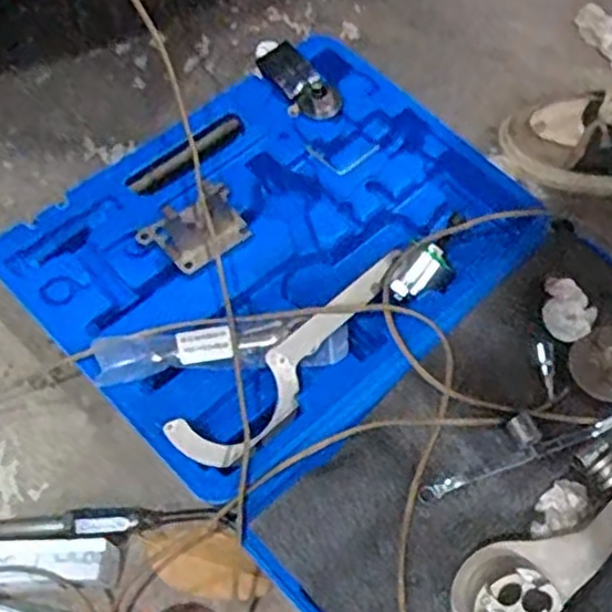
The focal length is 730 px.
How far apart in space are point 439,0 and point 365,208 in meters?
0.384

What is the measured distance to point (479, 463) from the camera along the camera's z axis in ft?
1.754

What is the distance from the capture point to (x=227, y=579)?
545mm

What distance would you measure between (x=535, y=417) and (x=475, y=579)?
0.139 metres

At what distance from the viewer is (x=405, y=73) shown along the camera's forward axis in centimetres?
87.0

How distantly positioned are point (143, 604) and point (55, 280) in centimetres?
28.7

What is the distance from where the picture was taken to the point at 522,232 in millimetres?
651

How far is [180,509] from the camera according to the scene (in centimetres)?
60.6

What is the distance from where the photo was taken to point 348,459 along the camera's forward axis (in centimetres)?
53.7

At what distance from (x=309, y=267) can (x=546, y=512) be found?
0.296m

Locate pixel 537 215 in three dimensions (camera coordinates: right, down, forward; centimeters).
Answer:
(21.1, -8.1, 65.6)

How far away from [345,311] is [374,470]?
0.450ft

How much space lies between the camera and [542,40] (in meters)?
0.861

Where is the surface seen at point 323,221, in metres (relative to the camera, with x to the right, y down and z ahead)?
(0.020, -0.071, 0.680)

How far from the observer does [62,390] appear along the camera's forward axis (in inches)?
26.57

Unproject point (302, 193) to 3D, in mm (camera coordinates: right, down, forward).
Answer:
(2, -99, 706)

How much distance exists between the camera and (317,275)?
2.187 feet
